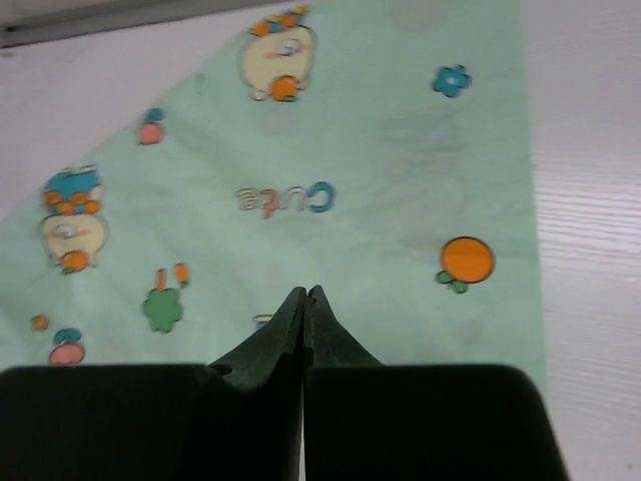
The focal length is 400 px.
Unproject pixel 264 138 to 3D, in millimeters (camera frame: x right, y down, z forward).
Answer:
(-51, -93, 352)

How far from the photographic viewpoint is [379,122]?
1.015 feet

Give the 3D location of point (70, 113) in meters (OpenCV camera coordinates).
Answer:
(-0.303, -0.156, 0.472)

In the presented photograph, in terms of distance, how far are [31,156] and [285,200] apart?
38.1cm

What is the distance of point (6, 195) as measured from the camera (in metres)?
0.510

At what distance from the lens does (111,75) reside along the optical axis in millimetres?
449

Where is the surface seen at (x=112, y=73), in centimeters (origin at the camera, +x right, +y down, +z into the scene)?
(-24.0, -19.4, 44.8)

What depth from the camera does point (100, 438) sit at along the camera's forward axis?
1.19 inches

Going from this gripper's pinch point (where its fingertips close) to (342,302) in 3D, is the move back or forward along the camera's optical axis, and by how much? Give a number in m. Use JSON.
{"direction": "forward", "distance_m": 0.157}

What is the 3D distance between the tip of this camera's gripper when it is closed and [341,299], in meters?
0.161

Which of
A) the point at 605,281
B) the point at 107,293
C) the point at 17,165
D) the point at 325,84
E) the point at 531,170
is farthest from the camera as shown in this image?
the point at 17,165

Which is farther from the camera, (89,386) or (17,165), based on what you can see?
(17,165)

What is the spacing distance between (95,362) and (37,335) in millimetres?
106

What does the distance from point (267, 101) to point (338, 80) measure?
0.222ft

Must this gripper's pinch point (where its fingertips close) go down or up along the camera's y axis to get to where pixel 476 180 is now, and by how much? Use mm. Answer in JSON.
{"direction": "up", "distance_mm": 63}

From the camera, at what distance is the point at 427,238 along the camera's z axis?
28.5 cm

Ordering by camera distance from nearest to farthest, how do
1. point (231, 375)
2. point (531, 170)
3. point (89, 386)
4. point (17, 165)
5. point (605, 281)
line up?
point (89, 386)
point (231, 375)
point (605, 281)
point (531, 170)
point (17, 165)

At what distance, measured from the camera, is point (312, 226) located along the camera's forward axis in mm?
323

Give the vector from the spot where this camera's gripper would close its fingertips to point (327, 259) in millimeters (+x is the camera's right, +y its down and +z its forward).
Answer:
(9, -7, 166)

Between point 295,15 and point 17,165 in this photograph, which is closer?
point 295,15

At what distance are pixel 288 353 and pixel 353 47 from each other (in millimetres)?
306

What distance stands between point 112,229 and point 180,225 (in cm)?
9.5

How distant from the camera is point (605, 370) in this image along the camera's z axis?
0.768 feet

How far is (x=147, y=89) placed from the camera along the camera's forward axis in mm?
421

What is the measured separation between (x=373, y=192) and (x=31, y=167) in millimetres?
451

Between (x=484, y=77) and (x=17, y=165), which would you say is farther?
(x=17, y=165)

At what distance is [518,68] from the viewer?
272 millimetres
